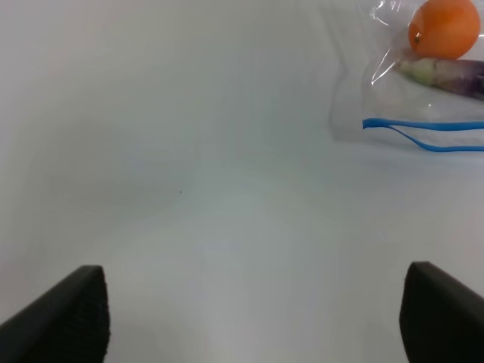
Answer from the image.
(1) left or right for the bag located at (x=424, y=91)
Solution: Right
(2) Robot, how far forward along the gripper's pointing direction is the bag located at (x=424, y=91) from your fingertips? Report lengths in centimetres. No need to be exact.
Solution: 39 centimetres
